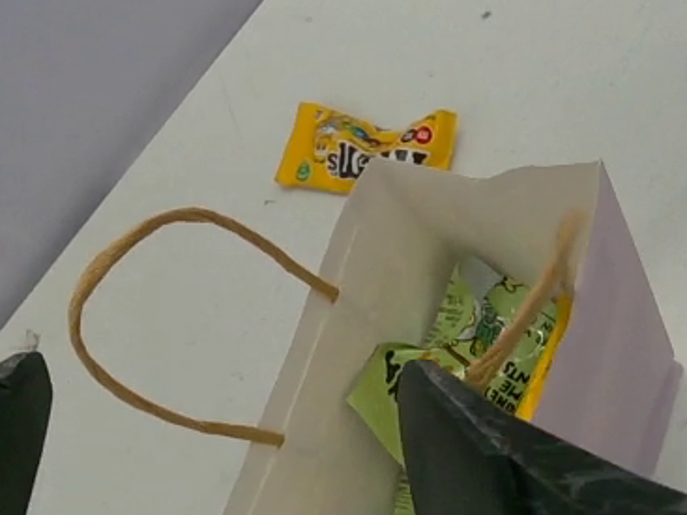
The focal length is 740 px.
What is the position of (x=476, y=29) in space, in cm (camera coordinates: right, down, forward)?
(9.3, -16.2, 54.8)

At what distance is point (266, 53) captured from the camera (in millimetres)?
646

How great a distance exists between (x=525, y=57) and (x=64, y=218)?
42.8cm

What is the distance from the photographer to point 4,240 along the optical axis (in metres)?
0.645

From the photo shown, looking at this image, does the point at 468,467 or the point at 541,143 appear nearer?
the point at 468,467

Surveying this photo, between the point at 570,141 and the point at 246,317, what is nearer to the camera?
the point at 570,141

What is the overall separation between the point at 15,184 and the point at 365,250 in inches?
18.19

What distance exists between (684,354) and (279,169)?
0.988 ft

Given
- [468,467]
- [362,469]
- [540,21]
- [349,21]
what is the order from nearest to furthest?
[468,467]
[362,469]
[540,21]
[349,21]

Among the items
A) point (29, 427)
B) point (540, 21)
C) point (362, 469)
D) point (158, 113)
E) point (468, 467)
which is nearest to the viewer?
point (468, 467)

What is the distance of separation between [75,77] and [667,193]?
18.17 inches

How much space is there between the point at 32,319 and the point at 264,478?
0.483 metres

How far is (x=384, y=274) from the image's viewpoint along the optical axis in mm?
289

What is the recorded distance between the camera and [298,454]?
26.6cm

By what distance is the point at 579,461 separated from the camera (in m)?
0.095

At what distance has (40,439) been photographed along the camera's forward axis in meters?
0.139

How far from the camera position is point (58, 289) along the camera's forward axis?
25.82 inches

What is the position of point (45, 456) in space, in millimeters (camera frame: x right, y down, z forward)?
(-247, 165, 578)

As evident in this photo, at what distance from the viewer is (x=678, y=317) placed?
1.328 feet

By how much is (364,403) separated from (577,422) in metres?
0.080

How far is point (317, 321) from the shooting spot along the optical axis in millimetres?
269

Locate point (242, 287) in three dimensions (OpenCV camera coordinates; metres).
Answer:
(-0.077, 0.023, 0.552)

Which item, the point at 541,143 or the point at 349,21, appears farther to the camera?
the point at 349,21
